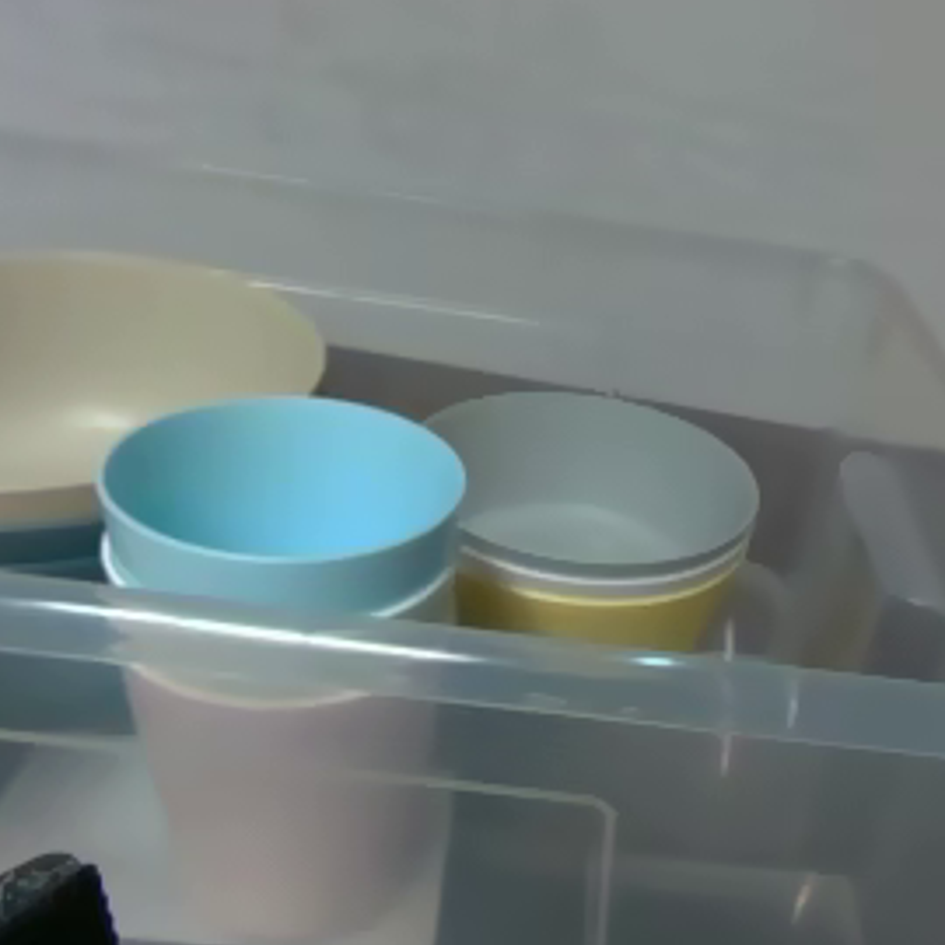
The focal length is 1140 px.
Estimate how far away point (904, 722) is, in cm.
18.9
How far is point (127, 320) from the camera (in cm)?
40.8
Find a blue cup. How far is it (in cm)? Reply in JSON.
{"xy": [281, 498], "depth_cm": 26.9}
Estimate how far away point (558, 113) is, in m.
0.539
